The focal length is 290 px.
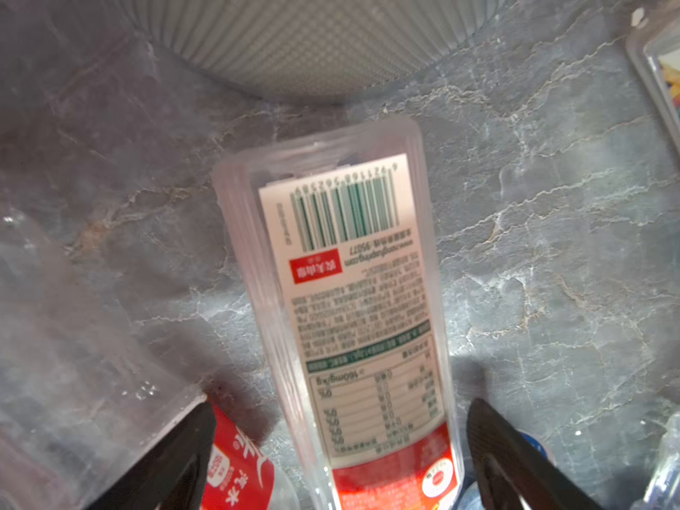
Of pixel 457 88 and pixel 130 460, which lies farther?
pixel 130 460

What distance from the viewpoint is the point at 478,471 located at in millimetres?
89

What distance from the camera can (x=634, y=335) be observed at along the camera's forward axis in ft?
0.513

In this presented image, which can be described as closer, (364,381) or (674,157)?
(364,381)

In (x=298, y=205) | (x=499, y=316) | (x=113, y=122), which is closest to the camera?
(x=298, y=205)

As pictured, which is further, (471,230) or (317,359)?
(471,230)

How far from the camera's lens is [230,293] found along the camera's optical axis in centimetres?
14.4

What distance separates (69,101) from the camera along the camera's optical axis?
12.8cm

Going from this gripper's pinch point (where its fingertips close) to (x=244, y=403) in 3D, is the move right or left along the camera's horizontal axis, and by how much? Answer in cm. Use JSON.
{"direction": "left", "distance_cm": 5.0}

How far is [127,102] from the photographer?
0.424 feet

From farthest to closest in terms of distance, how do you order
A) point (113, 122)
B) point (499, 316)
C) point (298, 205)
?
point (499, 316)
point (113, 122)
point (298, 205)

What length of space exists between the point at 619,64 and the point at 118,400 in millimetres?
294

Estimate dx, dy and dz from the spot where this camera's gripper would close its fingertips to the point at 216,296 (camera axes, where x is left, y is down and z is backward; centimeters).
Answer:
(6.1, -3.1, -5.0)

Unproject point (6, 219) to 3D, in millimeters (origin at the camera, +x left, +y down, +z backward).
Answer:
(157, -15, -135)

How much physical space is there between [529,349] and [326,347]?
0.134 m

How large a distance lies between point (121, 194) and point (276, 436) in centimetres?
13.9

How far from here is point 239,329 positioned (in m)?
0.147

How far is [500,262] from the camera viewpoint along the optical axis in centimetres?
14.7

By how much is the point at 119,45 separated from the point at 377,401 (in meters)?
0.171

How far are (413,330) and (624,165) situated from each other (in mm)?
149

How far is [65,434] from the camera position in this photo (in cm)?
15.2

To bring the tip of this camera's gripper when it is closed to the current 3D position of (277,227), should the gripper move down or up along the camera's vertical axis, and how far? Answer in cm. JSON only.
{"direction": "up", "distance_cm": 5.7}

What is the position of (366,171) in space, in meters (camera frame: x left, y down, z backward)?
(-0.006, -0.019, -0.069)

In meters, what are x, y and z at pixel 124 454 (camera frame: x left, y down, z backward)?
(0.116, 0.100, -0.155)

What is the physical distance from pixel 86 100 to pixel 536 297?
0.235 metres

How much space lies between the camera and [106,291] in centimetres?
14.2

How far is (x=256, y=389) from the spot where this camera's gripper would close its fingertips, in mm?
74
